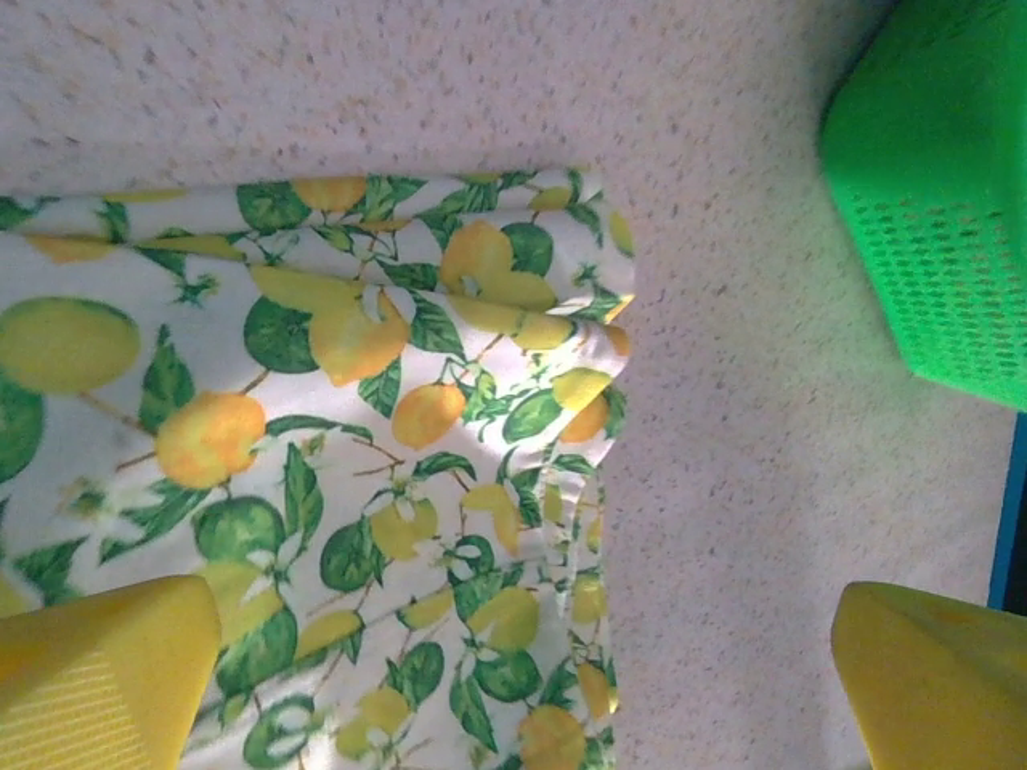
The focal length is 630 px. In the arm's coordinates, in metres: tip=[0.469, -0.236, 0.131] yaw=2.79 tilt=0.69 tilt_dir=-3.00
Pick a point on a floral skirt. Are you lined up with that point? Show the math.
Floral skirt: at (353, 482)
Going straight down, the gripper lands at: (335, 476)
Gap right in the image: about 0.005 m
Gap up in the image: about -0.003 m
Image right, in the arm's axes = (cos(yaw), sin(yaw)) = (cos(2.79), sin(2.79)) = (-0.939, 0.344)
Image up, in the arm's axes = (-sin(yaw), cos(yaw)) = (-0.344, -0.939)
Move = gap right * image right + gap up * image up = 0.005 * (-0.939, 0.344) + (-0.003) * (-0.344, -0.939) = (-0.004, 0.005) m
New position = tip + move = (0.469, -0.236) + (-0.004, 0.005) = (0.465, -0.231) m
Distance to move = sqrt((-0.004)^2 + 0.005^2) = 0.006 m
Lined up (within 0.02 m)? 0.006 < 0.02, so yes
